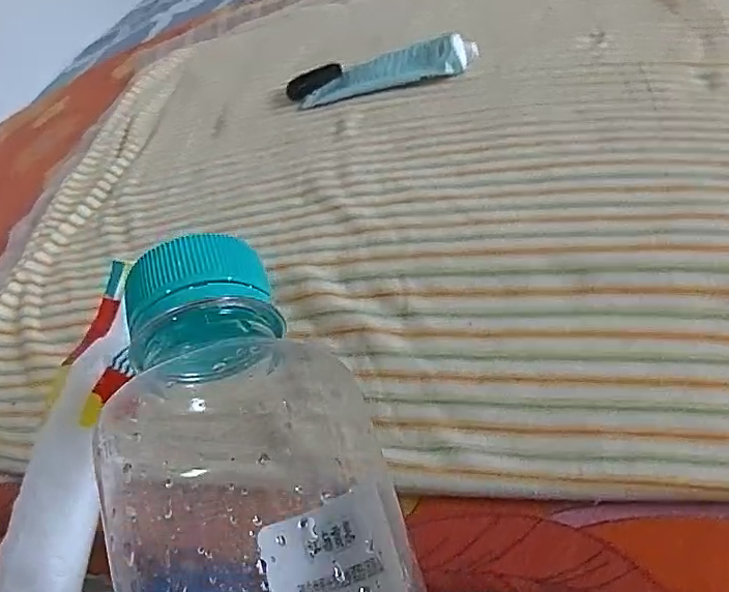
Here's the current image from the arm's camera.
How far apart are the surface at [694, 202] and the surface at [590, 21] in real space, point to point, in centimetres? 18.2 centimetres.
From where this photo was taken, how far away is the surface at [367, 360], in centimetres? 22.7 centimetres.
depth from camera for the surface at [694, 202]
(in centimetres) 22.6 centimetres.
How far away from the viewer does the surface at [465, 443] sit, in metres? 0.193 metres.
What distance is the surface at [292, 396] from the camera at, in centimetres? 11.2 centimetres.
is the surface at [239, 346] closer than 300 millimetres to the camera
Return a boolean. True
